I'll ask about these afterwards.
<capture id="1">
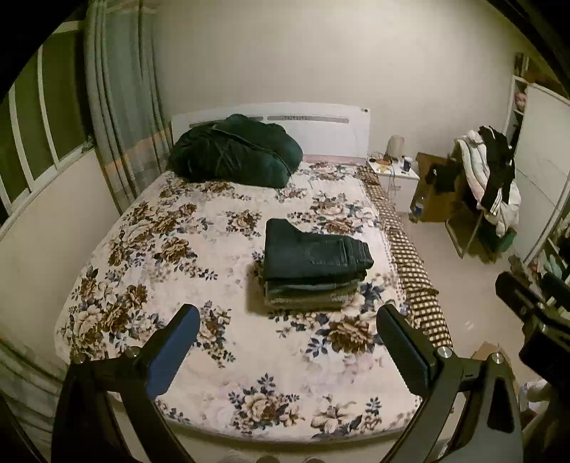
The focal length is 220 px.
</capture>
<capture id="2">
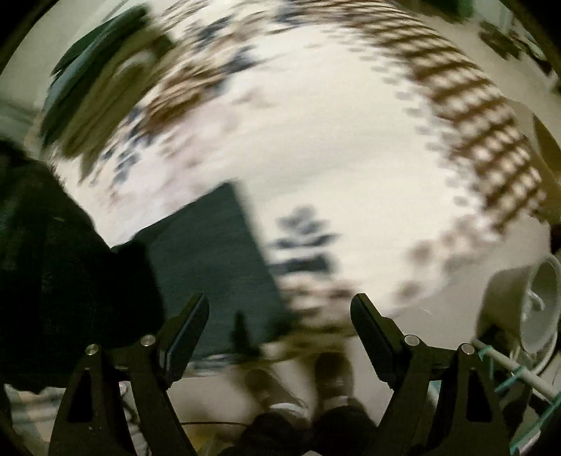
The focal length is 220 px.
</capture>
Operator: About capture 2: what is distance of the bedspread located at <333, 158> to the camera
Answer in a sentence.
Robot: Relative to the camera, the bedspread located at <333, 158> sits at a depth of 182 mm.
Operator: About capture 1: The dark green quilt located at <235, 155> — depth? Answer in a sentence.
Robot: The distance from the camera to the dark green quilt located at <235, 155> is 1322 mm.
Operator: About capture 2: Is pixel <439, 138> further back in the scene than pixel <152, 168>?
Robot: No.
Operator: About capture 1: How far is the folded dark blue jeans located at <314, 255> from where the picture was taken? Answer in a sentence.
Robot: The estimated depth of the folded dark blue jeans located at <314, 255> from the camera is 668 mm.
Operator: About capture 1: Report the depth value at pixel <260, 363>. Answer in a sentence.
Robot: The distance from the camera to pixel <260, 363> comes out to 578 mm.
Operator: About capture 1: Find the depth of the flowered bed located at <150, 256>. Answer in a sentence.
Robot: The range from the camera to the flowered bed located at <150, 256> is 870 mm.
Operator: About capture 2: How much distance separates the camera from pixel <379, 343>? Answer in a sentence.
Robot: The image puts pixel <379, 343> at a depth of 72 mm.
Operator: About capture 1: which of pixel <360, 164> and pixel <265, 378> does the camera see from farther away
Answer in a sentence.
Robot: Measured from the camera, the farther of pixel <360, 164> and pixel <265, 378> is pixel <360, 164>.
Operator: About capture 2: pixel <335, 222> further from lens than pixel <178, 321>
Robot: Yes.
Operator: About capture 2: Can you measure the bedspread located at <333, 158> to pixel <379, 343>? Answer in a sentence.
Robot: Pixel <379, 343> lies at a distance from the bedspread located at <333, 158> of about 157 mm.
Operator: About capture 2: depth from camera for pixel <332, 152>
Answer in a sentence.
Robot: From where the picture was taken, pixel <332, 152> is about 182 mm away.
